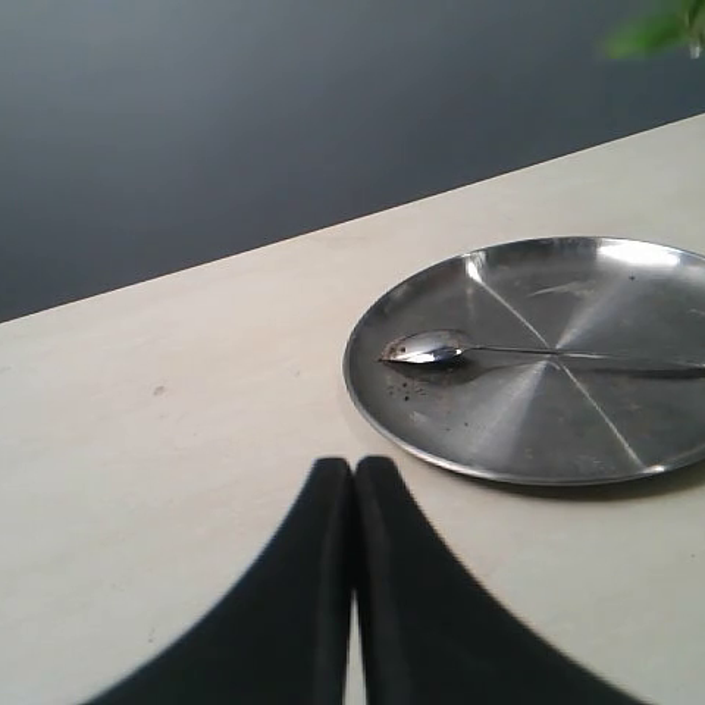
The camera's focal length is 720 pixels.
Q: how much to nudge the hand left or right for the steel plate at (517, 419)
Use cm. Format: JSON Use signs: + is left.
A: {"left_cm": -9.8}
Q: how far to the steel spoon from the fingertips
Use cm. Format: JSON
A: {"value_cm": 36.6}
Q: how far ahead along the gripper direction is the steel plate
Use cm. Format: JSON
A: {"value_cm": 26.9}
